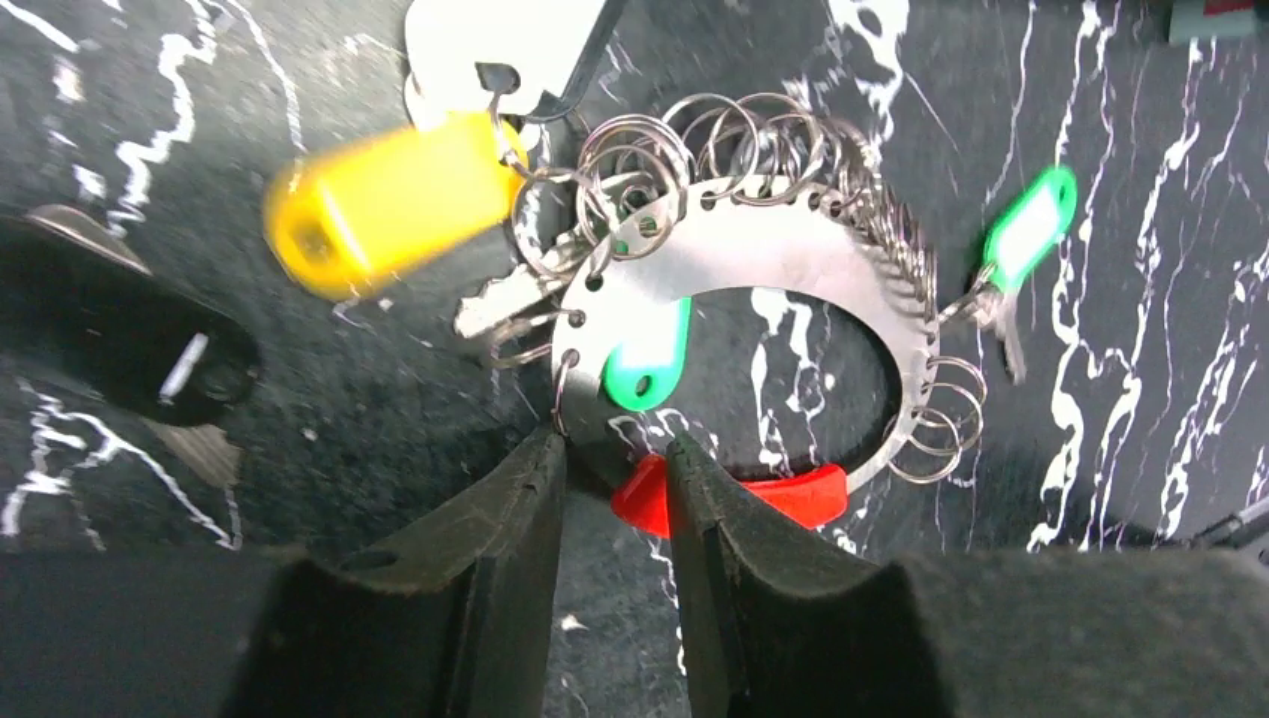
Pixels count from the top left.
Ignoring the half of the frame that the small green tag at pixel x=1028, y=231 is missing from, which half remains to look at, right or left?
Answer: right
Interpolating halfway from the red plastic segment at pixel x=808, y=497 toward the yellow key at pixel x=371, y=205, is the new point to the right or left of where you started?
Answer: left
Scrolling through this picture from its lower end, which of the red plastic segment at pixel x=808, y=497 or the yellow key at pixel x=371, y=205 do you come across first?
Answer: the red plastic segment
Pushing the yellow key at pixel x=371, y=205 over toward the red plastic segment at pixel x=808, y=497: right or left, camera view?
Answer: right
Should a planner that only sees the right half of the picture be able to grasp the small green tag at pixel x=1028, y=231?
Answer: yes
